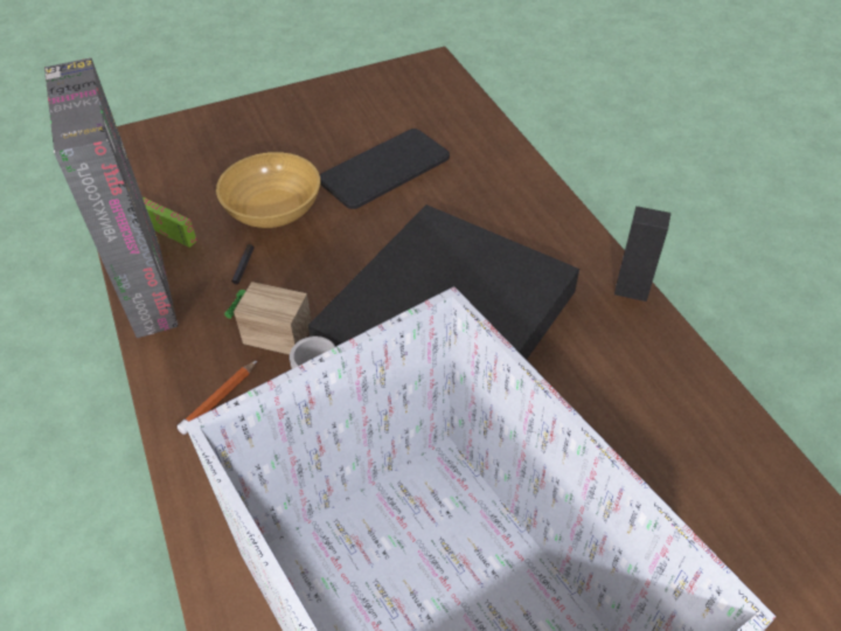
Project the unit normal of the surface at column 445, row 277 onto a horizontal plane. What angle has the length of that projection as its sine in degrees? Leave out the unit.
0
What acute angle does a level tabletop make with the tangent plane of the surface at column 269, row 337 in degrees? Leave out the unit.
90
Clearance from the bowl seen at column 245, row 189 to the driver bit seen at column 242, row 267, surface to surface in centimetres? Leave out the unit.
2.0
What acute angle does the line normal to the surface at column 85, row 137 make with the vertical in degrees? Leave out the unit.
0
